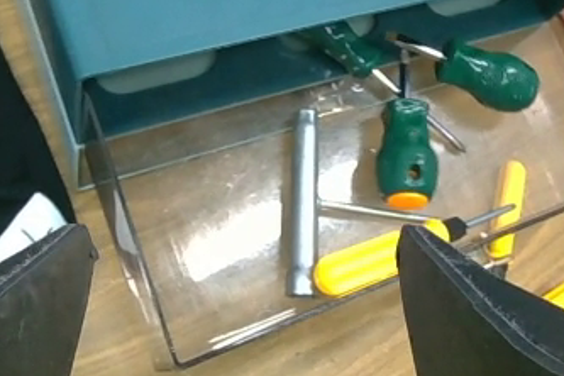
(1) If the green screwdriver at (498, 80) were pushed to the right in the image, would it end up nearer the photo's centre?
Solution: no
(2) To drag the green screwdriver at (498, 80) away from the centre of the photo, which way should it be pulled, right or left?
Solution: right
